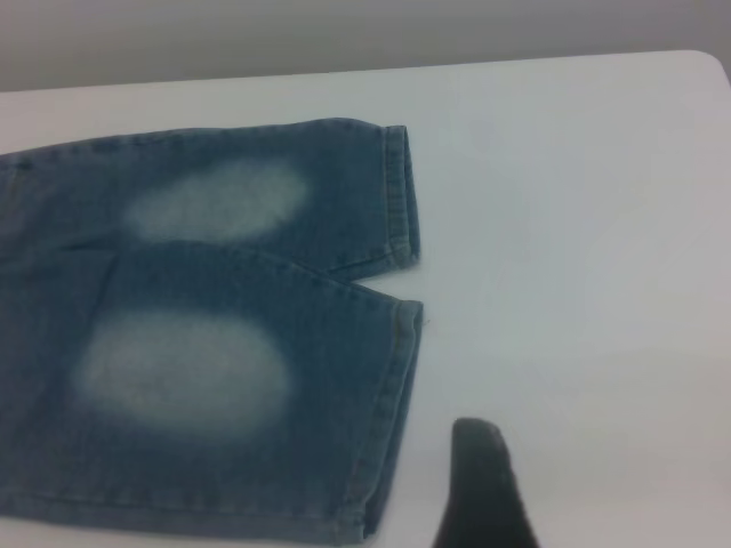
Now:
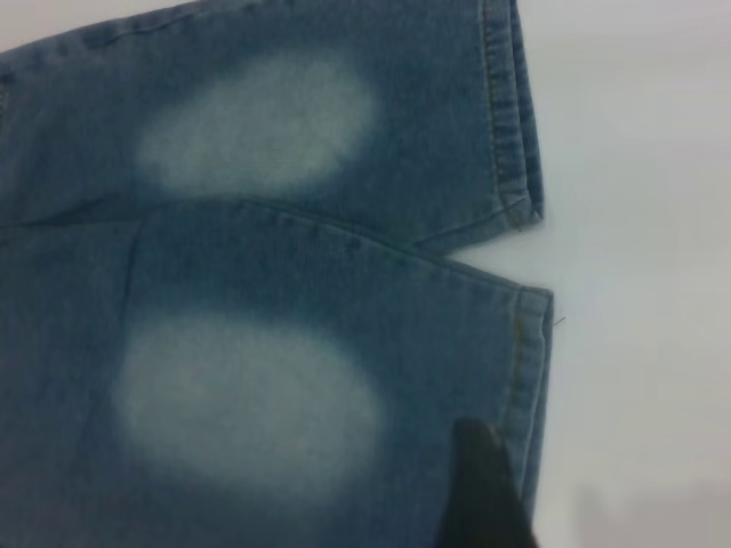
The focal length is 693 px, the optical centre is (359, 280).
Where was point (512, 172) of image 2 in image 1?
[399, 233]
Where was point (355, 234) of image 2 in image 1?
[284, 262]
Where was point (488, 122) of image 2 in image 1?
[385, 205]
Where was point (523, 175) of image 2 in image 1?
[406, 234]
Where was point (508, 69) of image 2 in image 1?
[401, 178]
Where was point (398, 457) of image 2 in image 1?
[301, 406]
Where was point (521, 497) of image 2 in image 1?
[391, 434]
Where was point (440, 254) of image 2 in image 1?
[345, 279]
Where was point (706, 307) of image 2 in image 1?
[525, 314]
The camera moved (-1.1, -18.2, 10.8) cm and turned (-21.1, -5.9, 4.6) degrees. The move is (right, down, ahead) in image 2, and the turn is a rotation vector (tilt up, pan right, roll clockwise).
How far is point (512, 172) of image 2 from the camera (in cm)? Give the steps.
In image 1: (399, 233)
Lens distortion: small
Corrected for the turn = (399, 233) rotated by (21.1, 5.9, -4.6) degrees = (464, -52)
Disparity in y = -52 - 172 = -224 px
Pixels from centre = -52 - 280 = -332 px
Depth = (focal length · move down - pixels from centre · move ahead) / disparity = (693 · (-18.2) - (-332) · 10.8) / (-224) = (-12612.6 - (-3585.6)) / (-224) = -9027 / (-224) = 40.3 cm
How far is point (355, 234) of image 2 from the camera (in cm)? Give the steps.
In image 1: (284, 262)
Lens distortion: small
Corrected for the turn = (284, 262) rotated by (21.1, 5.9, -4.6) degrees = (341, -3)
Disparity in y = -3 - 234 = -237 px
Pixels from centre = -3 - 280 = -283 px
Depth = (focal length · move down - pixels from centre · move ahead) / disparity = (693 · (-18.2) - (-283) · 10.8) / (-237) = (-12612.6 - (-3056.4)) / (-237) = -9556.2 / (-237) = 40.3 cm
